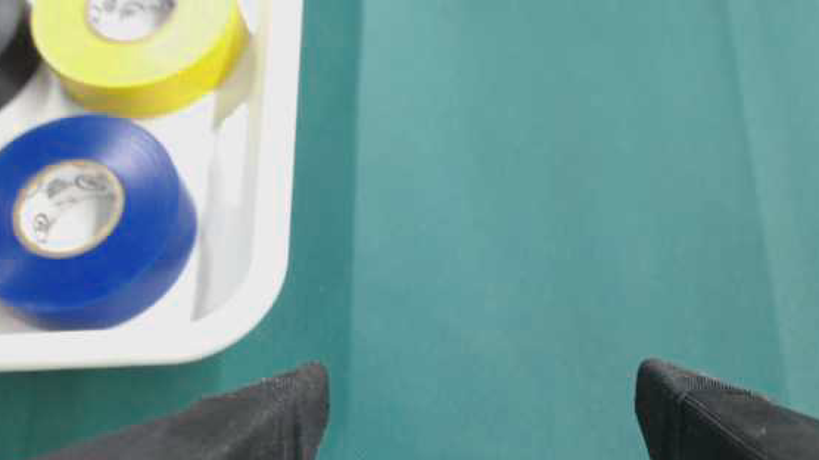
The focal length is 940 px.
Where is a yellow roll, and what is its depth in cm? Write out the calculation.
Pixel: (128, 58)
Edges: (44, 58), (236, 58)
Size in the image = 236 - 44 = 192 px
Physical size ~ 6.7 cm
Distance from the camera = focal length * physical size / size in the image = 940 * 6.7 / 192 = 32.8 cm
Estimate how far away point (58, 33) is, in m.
0.339
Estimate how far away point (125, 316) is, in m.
0.310
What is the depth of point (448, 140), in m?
0.335
